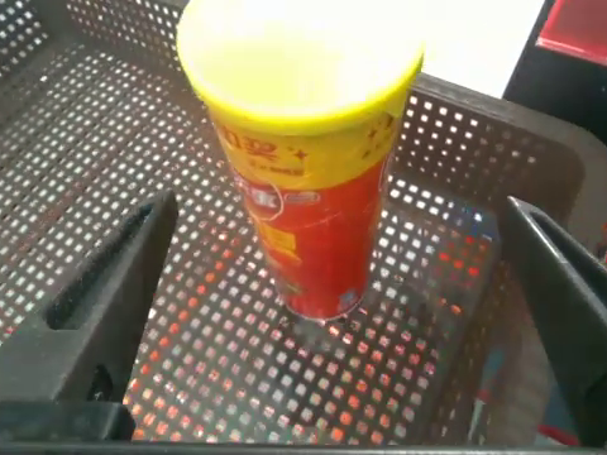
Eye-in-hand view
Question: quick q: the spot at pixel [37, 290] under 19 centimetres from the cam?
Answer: no

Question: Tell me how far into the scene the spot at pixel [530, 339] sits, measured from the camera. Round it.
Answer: 20 centimetres.

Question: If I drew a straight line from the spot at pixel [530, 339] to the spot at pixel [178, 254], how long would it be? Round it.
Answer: Roughly 24 centimetres.

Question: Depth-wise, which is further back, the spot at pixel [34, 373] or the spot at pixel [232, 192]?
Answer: I think the spot at pixel [232, 192].

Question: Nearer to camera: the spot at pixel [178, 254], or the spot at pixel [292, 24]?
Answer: the spot at pixel [292, 24]

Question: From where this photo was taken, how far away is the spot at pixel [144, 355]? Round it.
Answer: Estimated at 28 centimetres.

